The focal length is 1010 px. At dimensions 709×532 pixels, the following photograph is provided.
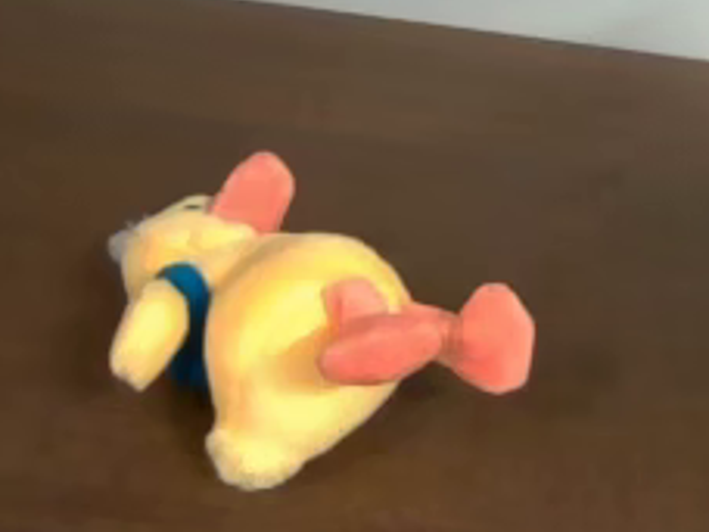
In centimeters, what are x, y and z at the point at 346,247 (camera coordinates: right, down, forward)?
(-0.2, -0.6, 31.9)

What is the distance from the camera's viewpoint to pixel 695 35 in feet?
1.94

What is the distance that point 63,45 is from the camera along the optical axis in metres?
0.56

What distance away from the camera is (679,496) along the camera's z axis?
1.064ft

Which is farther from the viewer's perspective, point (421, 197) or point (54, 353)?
point (421, 197)

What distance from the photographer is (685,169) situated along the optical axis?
0.49 m

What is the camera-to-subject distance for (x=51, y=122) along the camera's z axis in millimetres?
489

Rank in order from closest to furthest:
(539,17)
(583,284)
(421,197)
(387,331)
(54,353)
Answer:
(387,331) → (54,353) → (583,284) → (421,197) → (539,17)

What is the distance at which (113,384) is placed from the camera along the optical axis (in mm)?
352

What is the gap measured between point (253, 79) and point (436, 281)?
19.1 centimetres

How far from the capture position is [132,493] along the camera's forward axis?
12.44 inches

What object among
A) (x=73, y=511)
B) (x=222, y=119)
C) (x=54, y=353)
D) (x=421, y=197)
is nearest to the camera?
(x=73, y=511)

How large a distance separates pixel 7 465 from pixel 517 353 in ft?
0.52

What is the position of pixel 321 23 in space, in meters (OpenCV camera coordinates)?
(-0.019, -0.147, 0.603)

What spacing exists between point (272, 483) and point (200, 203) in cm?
10.3

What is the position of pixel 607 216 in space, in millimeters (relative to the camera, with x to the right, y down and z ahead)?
(115, -23, 453)

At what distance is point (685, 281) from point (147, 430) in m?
0.22

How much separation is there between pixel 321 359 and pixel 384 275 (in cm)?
4.4

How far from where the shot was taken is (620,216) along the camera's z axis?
0.45 metres

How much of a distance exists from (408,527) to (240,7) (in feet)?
1.29

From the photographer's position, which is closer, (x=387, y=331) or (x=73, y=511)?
(x=387, y=331)

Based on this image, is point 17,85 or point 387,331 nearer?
point 387,331

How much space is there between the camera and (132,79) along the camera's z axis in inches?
20.88
